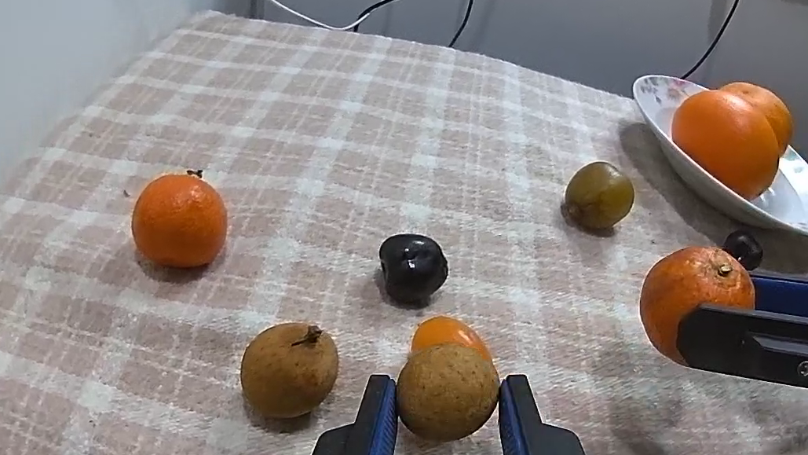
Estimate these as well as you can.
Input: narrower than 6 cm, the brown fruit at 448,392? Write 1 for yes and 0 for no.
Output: 1
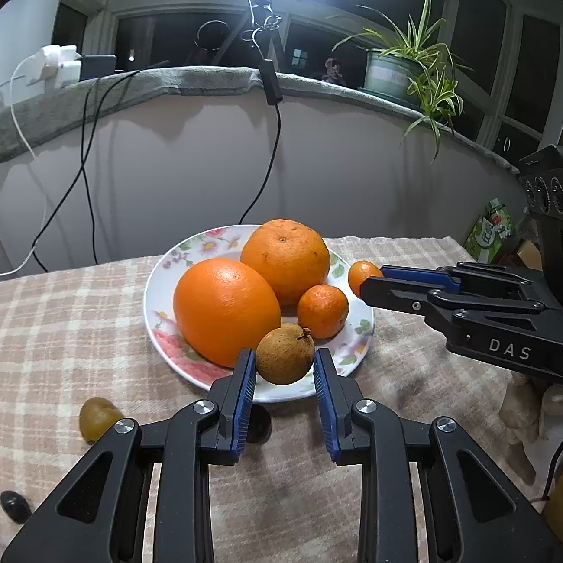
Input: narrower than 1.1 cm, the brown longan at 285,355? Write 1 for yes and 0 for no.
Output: 0
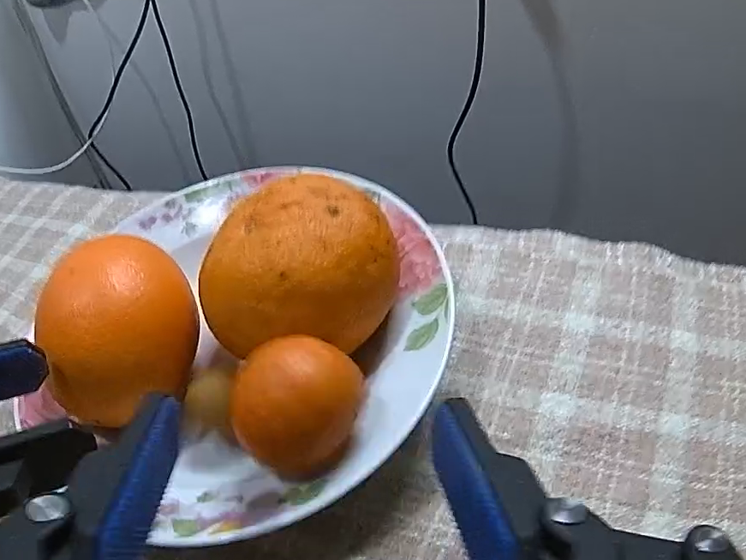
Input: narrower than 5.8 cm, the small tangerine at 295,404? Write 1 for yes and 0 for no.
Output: 1
